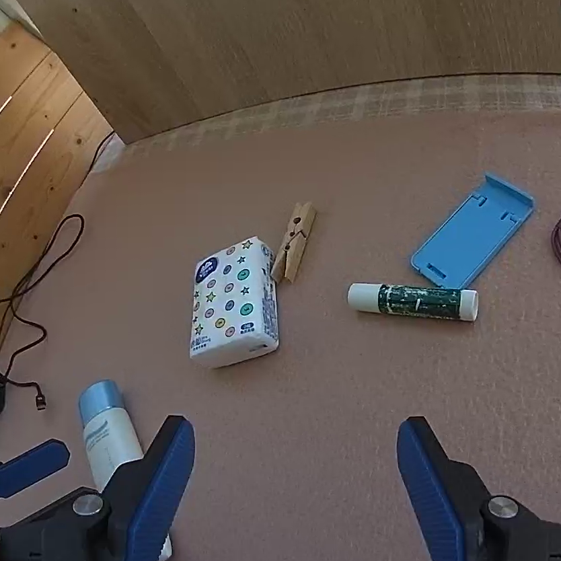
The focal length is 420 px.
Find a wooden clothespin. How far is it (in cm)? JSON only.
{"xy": [294, 242], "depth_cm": 27.1}
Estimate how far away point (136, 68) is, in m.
0.401
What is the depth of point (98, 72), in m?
0.422
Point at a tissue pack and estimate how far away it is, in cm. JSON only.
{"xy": [235, 311], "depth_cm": 24.8}
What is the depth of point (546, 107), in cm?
23.1
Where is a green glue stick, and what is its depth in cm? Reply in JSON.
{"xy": [414, 301], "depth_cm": 21.0}
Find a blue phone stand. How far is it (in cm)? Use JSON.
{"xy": [474, 239], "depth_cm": 21.7}
